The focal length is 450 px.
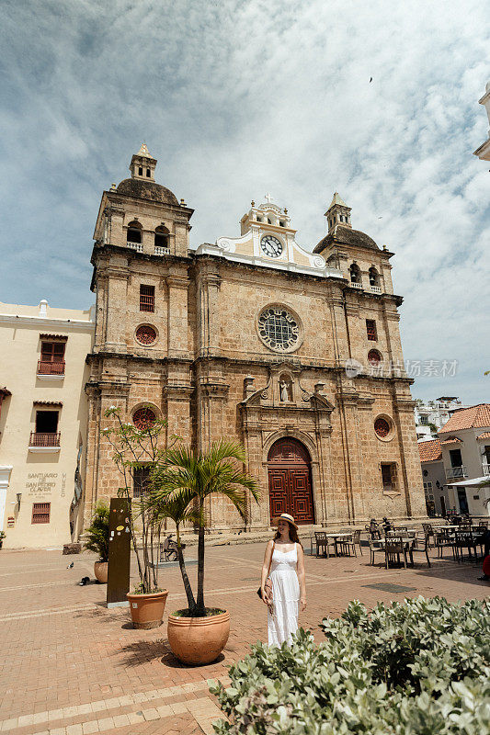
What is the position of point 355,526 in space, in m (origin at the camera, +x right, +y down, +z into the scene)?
(5.96, 8.62, 24.11)

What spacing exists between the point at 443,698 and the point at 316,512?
873 inches

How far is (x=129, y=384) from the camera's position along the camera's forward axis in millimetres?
21969

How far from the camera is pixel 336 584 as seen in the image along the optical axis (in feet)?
35.6

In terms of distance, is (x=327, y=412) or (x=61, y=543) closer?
(x=61, y=543)

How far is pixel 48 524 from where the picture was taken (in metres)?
21.3

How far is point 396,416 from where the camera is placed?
2880cm

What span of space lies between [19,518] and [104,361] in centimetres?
831

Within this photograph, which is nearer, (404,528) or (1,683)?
(1,683)

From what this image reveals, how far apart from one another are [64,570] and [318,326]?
1909 cm

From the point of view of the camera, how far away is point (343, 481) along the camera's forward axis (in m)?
25.2

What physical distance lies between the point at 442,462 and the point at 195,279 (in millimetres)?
27736

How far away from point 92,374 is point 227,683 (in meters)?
18.1

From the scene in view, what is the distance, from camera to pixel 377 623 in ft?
13.7

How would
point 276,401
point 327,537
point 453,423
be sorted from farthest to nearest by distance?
point 453,423
point 276,401
point 327,537

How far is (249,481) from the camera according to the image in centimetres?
742

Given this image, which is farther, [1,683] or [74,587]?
[74,587]

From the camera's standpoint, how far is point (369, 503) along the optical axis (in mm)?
25828

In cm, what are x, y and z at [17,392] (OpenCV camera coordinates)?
(-1144, 127, 2247)

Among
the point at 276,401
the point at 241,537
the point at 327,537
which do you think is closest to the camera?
the point at 327,537

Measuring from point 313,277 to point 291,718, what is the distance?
2650cm

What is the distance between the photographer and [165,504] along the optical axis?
721cm

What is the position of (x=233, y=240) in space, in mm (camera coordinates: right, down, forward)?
(-659, -7606, 26641)
